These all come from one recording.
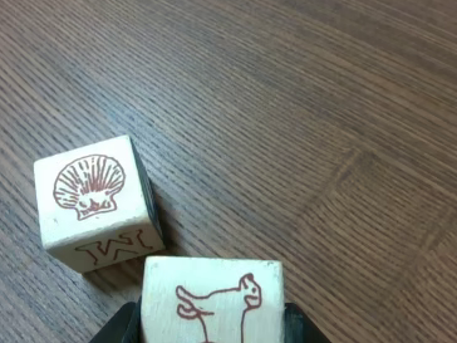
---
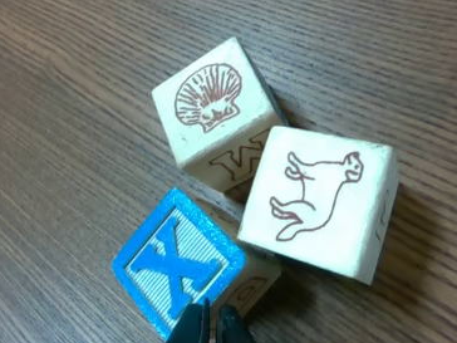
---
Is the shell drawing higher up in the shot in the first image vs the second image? No.
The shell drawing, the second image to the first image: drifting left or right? Left.
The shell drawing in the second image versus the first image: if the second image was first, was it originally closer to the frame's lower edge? No.
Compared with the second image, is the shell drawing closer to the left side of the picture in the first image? Yes.
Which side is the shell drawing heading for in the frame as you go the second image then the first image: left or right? Left.
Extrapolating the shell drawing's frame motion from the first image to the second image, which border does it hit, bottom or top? Top.
